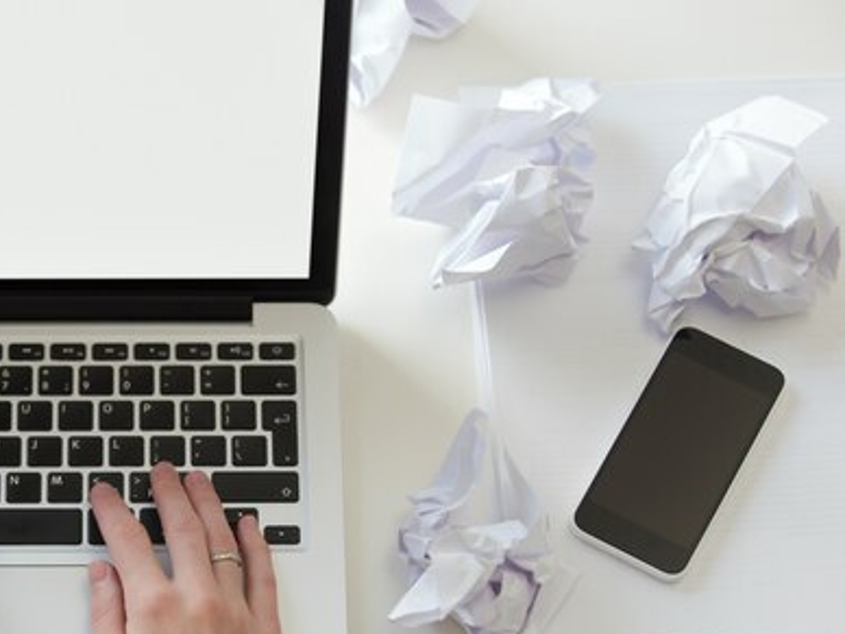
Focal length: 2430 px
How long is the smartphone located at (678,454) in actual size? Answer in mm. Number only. 113
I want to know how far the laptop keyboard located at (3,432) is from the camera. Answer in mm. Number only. 1132
